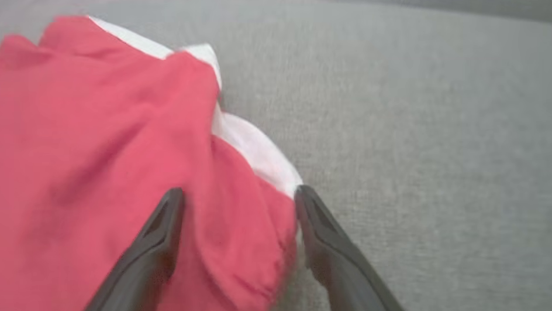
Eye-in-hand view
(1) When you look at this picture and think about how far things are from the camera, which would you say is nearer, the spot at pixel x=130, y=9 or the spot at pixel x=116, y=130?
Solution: Pretty sure it's the spot at pixel x=116, y=130.
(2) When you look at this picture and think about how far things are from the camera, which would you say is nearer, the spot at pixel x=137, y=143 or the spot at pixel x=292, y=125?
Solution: Pretty sure it's the spot at pixel x=137, y=143.
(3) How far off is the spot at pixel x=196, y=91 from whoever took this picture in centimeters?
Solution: The camera is 14.2 centimetres from the spot at pixel x=196, y=91.
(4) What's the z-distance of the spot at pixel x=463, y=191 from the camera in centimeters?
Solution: It's 12.8 centimetres away.
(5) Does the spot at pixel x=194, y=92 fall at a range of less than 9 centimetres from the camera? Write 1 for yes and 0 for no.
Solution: 0
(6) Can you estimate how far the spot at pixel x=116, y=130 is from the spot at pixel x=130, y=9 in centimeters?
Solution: About 16.0 centimetres, straight-line.
